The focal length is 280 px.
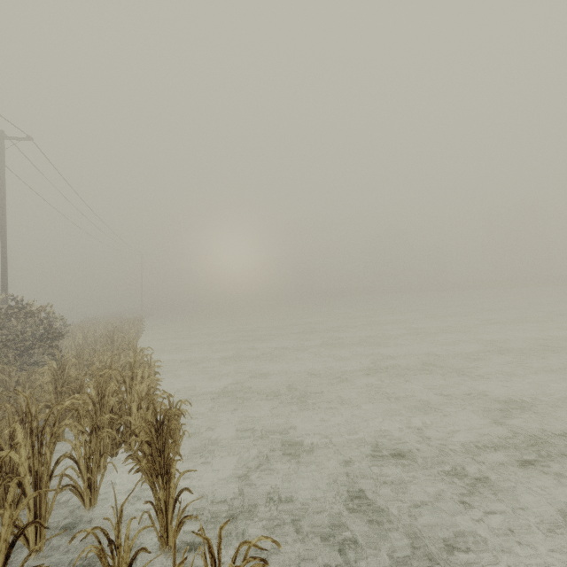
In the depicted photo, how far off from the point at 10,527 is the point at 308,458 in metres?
4.11

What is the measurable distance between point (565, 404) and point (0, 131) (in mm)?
24947

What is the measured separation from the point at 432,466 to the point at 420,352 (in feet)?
26.8

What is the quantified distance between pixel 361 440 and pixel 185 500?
3361 millimetres

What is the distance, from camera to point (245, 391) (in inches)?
362

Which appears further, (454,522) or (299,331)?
(299,331)

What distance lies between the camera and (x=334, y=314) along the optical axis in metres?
32.5

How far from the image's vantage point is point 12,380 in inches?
338

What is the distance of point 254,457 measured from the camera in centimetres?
544

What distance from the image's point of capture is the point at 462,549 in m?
3.28

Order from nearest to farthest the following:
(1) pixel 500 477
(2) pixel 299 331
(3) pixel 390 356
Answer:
1. (1) pixel 500 477
2. (3) pixel 390 356
3. (2) pixel 299 331

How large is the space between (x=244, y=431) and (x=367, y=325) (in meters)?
16.0

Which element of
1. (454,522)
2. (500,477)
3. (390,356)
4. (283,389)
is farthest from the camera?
(390,356)

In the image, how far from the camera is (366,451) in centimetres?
535

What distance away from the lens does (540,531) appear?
11.3 ft

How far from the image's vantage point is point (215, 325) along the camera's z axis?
31.1 m

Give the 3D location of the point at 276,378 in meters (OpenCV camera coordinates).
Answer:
(-0.24, 3.44, 10.23)

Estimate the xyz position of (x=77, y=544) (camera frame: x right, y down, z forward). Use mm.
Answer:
(-2726, 3453, 3752)

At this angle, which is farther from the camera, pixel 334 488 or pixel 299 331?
pixel 299 331

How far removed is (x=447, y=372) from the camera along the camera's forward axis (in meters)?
9.34
